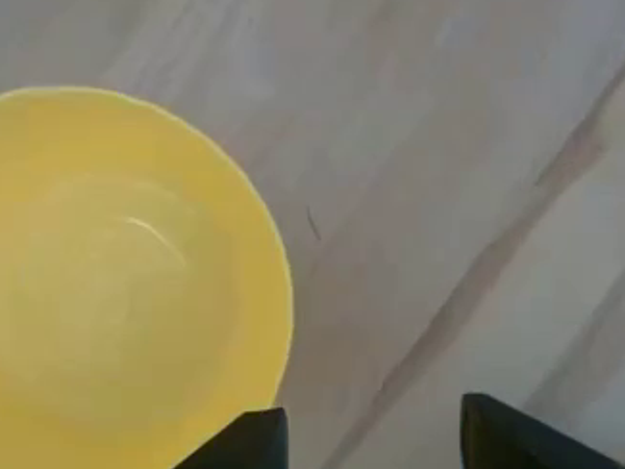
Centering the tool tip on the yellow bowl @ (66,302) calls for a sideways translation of 9.2 centimeters to the left.
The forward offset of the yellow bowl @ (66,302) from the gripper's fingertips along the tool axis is 9.8 centimeters.
